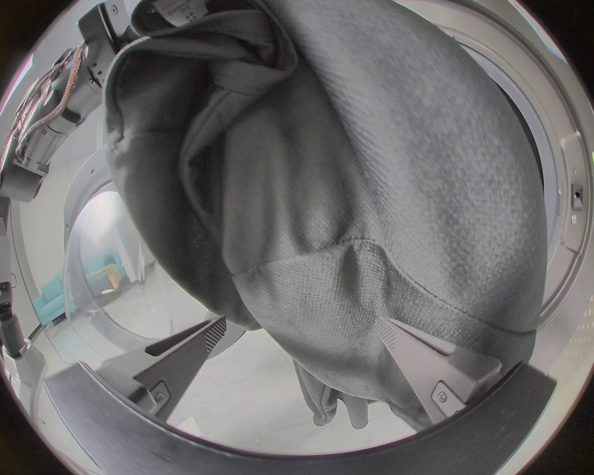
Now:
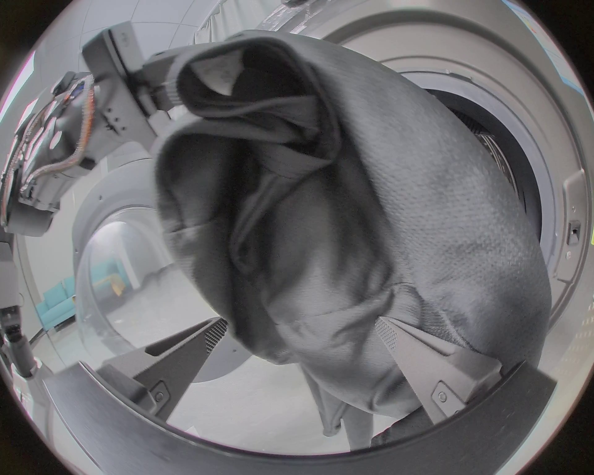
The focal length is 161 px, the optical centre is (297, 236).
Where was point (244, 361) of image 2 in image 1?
[233, 343]
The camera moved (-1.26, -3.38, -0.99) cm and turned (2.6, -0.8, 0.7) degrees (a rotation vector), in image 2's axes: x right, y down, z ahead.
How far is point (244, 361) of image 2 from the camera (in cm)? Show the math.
In image 1: (233, 343)
Lens distortion: too large to triangulate
Estimated depth ≈ 26.2 cm
